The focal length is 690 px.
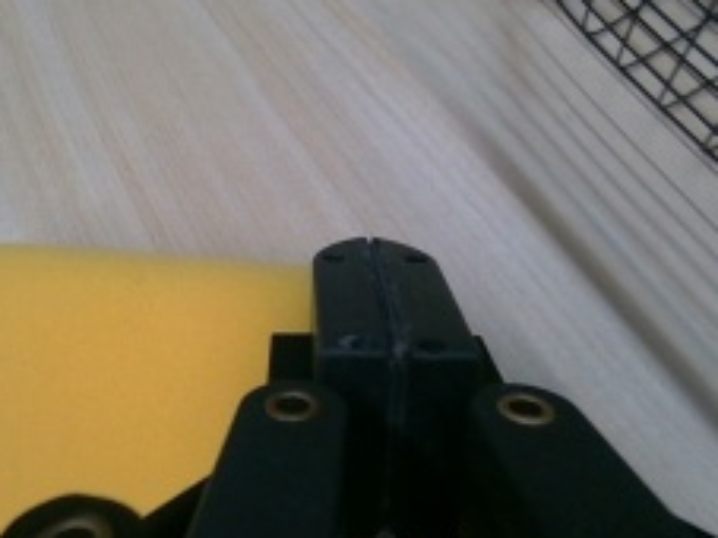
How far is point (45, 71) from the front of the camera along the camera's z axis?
17.0cm

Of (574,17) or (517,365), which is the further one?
(574,17)

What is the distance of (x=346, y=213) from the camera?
149 millimetres

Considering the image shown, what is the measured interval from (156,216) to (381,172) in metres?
0.05

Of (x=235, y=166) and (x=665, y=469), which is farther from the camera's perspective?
(x=235, y=166)

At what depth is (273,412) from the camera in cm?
7.0

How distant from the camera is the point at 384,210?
148mm

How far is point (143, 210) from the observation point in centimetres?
15.2

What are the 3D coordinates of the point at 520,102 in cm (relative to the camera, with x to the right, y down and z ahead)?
(3.6, -3.7, 15.7)

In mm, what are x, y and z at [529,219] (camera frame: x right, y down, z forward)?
(35, -10, 145)

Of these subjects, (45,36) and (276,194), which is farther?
(45,36)

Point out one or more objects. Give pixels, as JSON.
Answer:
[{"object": "sponge", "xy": [58, 400]}]

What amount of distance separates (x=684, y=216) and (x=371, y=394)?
0.10 metres

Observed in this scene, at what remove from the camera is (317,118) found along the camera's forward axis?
0.16 metres

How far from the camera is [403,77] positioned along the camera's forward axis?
16.2 cm

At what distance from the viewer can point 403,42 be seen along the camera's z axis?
166mm

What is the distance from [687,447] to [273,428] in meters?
0.09

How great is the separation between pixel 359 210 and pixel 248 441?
9.0 cm
